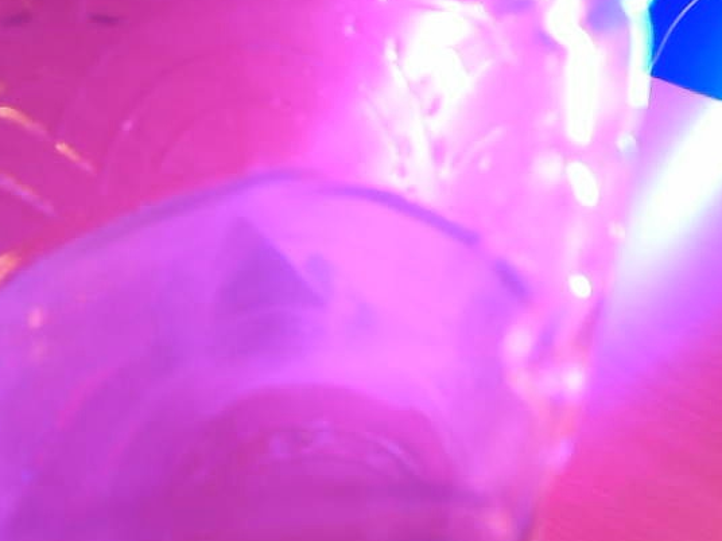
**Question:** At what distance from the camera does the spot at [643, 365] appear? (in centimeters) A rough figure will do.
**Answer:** Roughly 27 centimeters

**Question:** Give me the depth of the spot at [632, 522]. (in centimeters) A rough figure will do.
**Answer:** Roughly 21 centimeters

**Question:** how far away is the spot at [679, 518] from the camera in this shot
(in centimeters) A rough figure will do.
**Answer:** Roughly 21 centimeters

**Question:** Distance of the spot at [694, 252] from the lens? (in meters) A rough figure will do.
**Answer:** Roughly 0.36 meters

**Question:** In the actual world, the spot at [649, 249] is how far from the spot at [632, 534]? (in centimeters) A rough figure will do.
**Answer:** Roughly 19 centimeters

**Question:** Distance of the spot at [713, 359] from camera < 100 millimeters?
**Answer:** No

